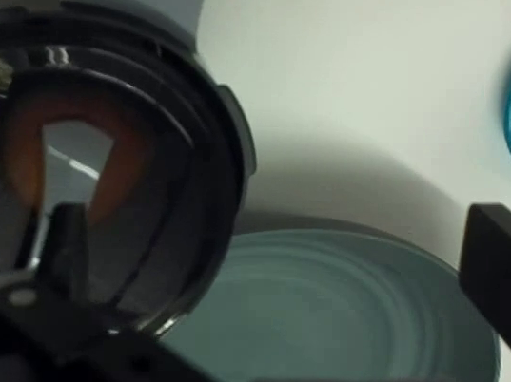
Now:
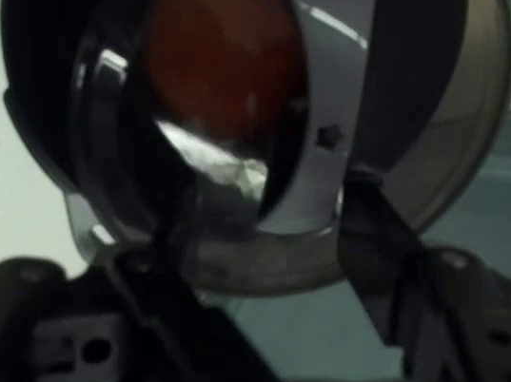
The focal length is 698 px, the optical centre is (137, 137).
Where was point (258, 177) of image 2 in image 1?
hidden
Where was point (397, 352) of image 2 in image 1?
on the gripper
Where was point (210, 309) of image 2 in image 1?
on the gripper
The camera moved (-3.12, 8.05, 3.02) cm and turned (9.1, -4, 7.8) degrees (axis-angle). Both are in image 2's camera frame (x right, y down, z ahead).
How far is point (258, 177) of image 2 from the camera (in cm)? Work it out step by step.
In image 1: hidden, so can't triangulate
Depth by eye ≈ 16.1 cm
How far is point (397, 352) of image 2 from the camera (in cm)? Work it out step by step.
In image 1: it moves with the camera, so can't triangulate
Depth by eye ≈ 12.9 cm
